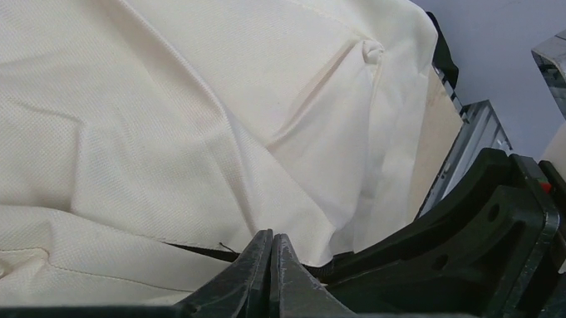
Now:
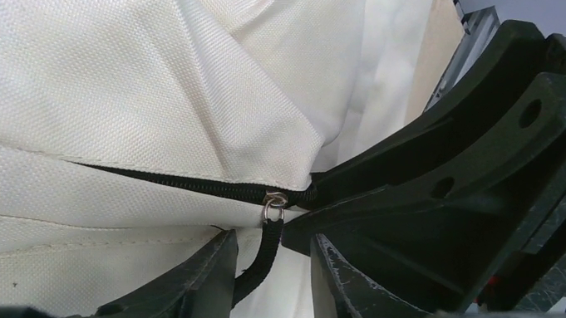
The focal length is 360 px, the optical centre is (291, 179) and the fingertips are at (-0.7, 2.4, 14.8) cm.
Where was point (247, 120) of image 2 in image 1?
[275, 211]
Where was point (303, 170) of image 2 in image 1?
[319, 250]
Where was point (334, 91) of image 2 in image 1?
[346, 182]
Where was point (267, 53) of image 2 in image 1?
[292, 159]
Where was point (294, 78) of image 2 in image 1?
[313, 175]
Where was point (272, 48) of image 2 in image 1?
[296, 155]
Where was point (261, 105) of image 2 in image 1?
[286, 200]
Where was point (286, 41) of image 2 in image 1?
[306, 150]
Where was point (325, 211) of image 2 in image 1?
[352, 279]
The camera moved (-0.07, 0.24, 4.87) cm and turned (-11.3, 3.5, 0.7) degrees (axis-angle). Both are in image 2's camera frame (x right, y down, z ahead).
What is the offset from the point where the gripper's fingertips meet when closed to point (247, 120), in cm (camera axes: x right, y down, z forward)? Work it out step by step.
Match in image 1: (275, 211)
Lens distortion: small
Without the rotation = (275, 211) rotated by (11.3, -3.5, -0.7) degrees = (253, 140)
Parallax in y = 140 - 120 = 20 px
Pixels from centre = 140 - 179 = -39 px
Depth = (focal length · move down - pixels from centre · move ahead) / parallax = (360 · 0.24 - (-39) · 4.87) / 20 = (86.4 - (-189.93)) / 20 = 276.33 / 20 = 13.8 cm
Right of the camera = (x - centre x) · depth / focal length = (247 - 291) · 13.8 / 360 = -1.7 cm
Down from the camera = (y - centre y) · depth / focal length = (120 - 179) · 13.8 / 360 = -2.3 cm
From the fingertips = (right, down, depth) - fingertips = (-1.7, -2.3, 13.8) - (-0.7, 2.4, 14.8) = (-1.0, -4.7, -1.0) cm
Is that point where the fingertips would close? no
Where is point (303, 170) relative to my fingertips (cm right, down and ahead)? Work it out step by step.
Match in image 1: (319, 250)
Lens distortion: small
Without the rotation = (319, 250) rotated by (11.3, -3.5, -0.7) degrees = (297, 178)
Parallax in y = 178 - 170 = 8 px, too small to triangulate
Depth ≈ 14.7 cm
Right of the camera = (x - centre x) · depth / focal length = (303 - 291) · 14.7 / 360 = 0.5 cm
Down from the camera = (y - centre y) · depth / focal length = (170 - 179) · 14.7 / 360 = -0.4 cm
From the fingertips = (right, down, depth) - fingertips = (0.5, -0.4, 14.7) - (-0.7, 2.4, 14.8) = (1.2, -2.8, -0.1) cm
Is that point where the fingertips would close? no
